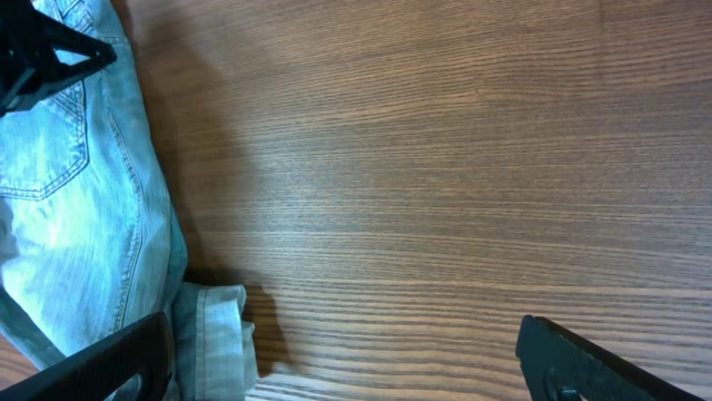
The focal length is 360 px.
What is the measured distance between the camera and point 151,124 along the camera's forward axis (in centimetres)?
35.2

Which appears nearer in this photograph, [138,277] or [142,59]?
[138,277]

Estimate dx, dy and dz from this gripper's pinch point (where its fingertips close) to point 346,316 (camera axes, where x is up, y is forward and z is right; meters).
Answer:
(-0.052, 0.172, -0.004)

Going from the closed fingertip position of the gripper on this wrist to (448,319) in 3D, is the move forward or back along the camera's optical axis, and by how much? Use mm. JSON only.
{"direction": "forward", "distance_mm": 148}

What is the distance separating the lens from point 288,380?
278 millimetres

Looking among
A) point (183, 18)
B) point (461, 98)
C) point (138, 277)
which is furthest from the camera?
point (183, 18)

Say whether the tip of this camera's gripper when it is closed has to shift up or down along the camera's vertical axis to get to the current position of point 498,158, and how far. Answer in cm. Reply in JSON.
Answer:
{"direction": "up", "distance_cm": 6.2}

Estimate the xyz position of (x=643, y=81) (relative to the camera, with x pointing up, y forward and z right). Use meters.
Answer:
(0.072, 0.218, 0.178)

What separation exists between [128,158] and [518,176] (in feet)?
1.046

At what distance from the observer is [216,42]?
334 millimetres

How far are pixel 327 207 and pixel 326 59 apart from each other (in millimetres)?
121

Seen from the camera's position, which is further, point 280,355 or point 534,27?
point 280,355

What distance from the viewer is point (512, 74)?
0.800ft

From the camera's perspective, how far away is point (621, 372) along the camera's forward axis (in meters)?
0.064

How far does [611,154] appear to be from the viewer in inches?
8.66

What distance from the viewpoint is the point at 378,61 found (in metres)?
0.277

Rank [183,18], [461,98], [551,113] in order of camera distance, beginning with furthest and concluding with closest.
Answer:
[183,18]
[461,98]
[551,113]

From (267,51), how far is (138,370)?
28.9 cm

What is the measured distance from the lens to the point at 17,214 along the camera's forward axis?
369mm

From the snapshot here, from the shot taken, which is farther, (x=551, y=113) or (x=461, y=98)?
(x=461, y=98)

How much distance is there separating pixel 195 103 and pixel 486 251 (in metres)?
0.283

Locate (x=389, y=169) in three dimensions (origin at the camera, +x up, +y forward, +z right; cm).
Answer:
(2.2, 26.6, 2.7)

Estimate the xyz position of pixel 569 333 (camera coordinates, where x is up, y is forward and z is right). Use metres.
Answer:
(-0.030, 0.080, 0.048)

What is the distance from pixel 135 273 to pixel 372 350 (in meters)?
0.190

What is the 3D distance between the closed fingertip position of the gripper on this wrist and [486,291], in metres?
0.169

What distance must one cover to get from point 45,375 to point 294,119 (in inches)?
10.10

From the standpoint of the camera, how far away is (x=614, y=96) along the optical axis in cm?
22.2
